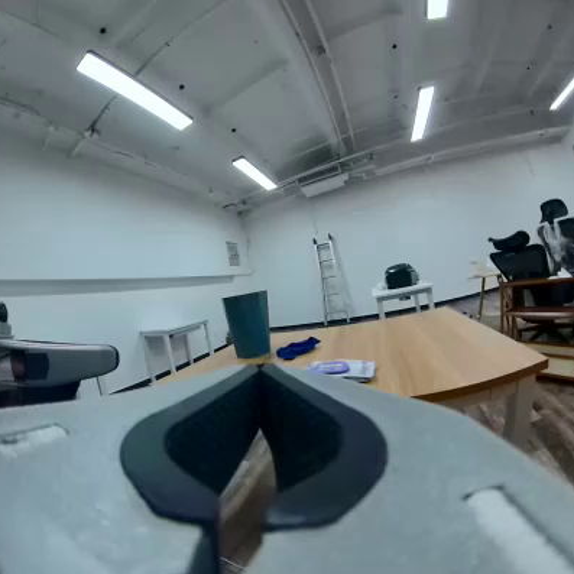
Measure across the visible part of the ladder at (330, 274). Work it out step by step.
Physical size: about 150.6 cm
Edges: (325, 241), (336, 314)
Size in pixels = sqrt((336 - 325)^2 + (314 - 241)^2) = 74 px
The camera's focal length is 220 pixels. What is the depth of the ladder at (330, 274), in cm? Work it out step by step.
Distance = focal length * physical size / size in pixels = 220 * 150.6 / 74 = 447.7 cm
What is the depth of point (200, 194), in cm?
414.5
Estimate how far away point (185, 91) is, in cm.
215.0
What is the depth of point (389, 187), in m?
3.919
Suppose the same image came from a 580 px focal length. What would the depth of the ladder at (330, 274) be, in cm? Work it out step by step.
Distance = focal length * physical size / size in pixels = 580 * 150.6 / 74 = 1180.4 cm
